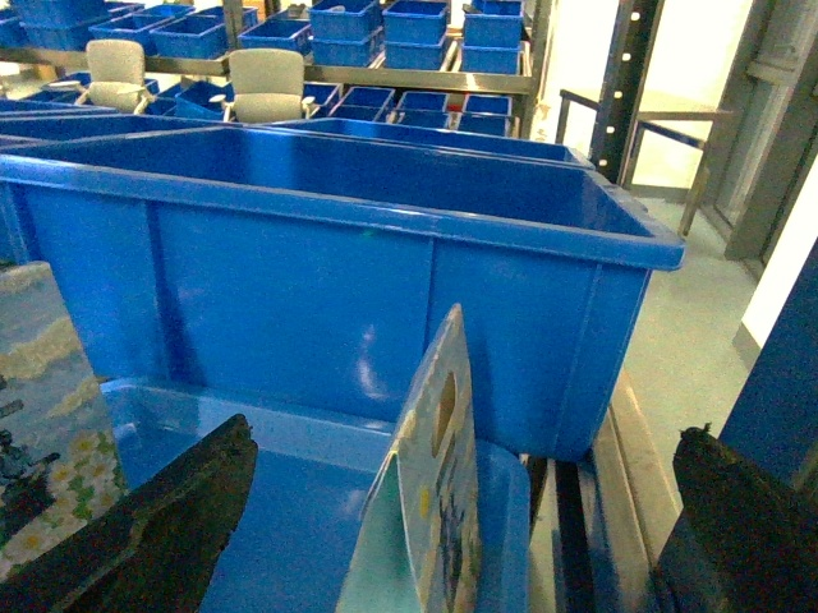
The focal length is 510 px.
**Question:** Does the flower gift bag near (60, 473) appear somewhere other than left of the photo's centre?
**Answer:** no

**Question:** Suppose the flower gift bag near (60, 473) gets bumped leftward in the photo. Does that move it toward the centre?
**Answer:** no

